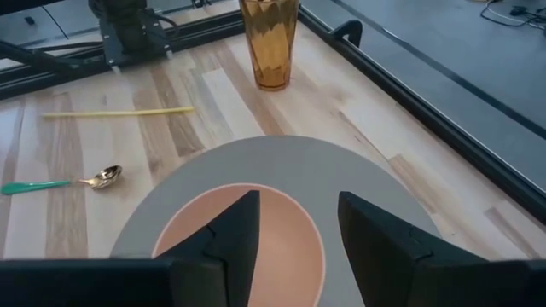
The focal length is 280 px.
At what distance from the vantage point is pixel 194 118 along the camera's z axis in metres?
0.467

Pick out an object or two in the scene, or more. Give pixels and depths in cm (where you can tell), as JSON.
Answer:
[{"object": "glass", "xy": [269, 43]}, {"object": "bowl", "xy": [281, 225], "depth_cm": 30.1}]

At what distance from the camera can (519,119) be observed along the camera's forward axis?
183.4 cm

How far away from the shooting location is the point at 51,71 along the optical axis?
53.0 centimetres

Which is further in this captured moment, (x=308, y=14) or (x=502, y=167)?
(x=308, y=14)

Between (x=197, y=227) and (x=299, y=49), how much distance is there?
447 millimetres

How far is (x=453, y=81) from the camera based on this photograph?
2.161 metres

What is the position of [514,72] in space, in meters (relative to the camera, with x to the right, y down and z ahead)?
(1.860, -0.631, 2.135)

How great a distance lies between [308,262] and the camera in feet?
0.870

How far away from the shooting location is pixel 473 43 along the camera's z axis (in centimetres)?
244.9

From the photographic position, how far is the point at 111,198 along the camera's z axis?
14.71 inches

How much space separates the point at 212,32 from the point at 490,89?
225.0 cm

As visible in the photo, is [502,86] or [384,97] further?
[502,86]

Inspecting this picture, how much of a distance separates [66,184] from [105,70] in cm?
28.2

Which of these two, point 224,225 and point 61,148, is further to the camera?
point 61,148

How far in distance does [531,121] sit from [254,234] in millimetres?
2410

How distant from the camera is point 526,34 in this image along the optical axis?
2470 millimetres

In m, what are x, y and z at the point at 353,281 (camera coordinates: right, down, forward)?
(0.086, 0.138, 0.299)
